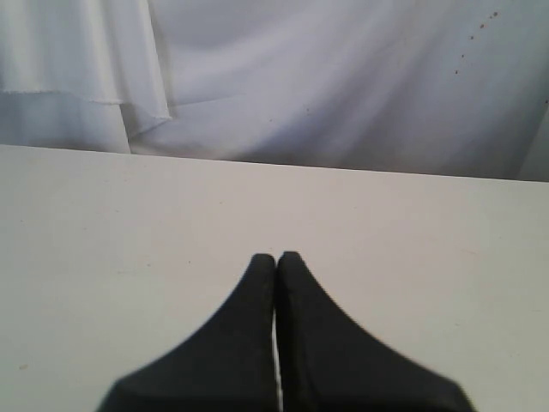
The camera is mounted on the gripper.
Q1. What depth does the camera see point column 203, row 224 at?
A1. 0.521 meters

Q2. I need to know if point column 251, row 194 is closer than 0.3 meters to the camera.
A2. no

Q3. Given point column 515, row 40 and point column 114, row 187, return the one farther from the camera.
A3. point column 515, row 40

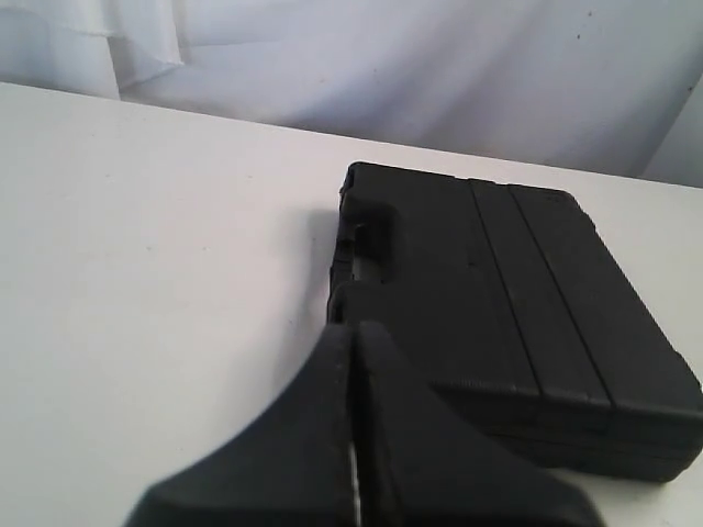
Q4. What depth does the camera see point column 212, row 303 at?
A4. 0.396 meters

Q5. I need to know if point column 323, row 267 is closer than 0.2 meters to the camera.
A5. no

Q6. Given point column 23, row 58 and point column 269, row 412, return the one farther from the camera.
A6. point column 23, row 58

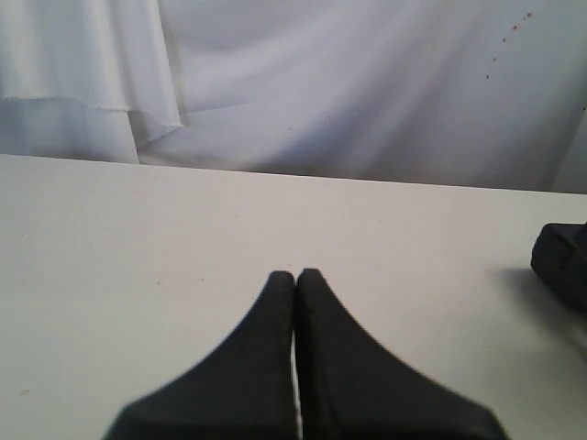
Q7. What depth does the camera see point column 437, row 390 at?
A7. 0.063 meters

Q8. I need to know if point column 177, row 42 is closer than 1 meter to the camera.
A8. yes

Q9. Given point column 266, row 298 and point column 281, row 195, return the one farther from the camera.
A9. point column 281, row 195

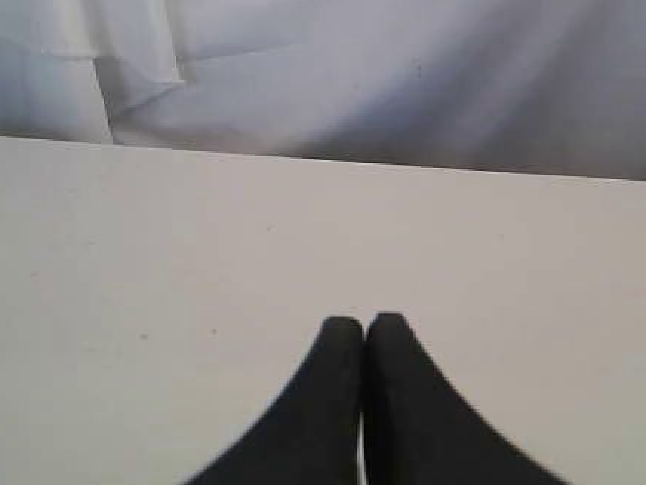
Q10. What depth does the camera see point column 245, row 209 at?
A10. 0.599 meters

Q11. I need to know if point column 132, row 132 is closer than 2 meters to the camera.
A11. yes

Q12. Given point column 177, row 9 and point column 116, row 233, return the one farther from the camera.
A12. point column 177, row 9

